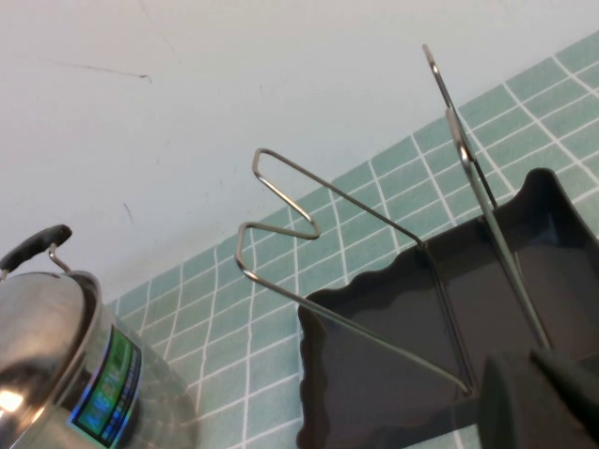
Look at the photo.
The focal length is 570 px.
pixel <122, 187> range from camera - 23 inches
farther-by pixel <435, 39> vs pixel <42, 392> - 9 inches
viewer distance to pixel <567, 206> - 14 inches
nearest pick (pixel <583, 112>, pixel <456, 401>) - Pixel <456, 401>
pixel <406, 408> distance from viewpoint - 14 inches
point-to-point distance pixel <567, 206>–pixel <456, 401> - 6 inches
